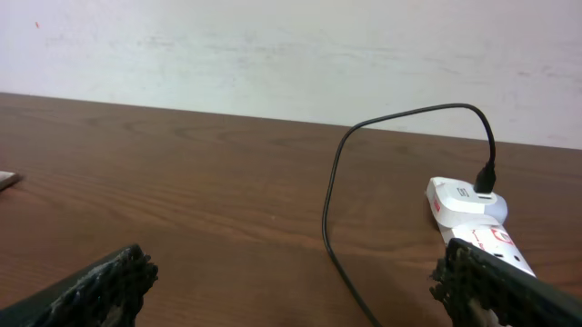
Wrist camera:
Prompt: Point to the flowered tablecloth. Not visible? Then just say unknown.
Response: unknown

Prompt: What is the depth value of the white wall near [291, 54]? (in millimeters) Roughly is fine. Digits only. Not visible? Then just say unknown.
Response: 565

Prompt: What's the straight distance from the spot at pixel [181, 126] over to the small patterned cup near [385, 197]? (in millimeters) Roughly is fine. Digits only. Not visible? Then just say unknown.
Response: unknown

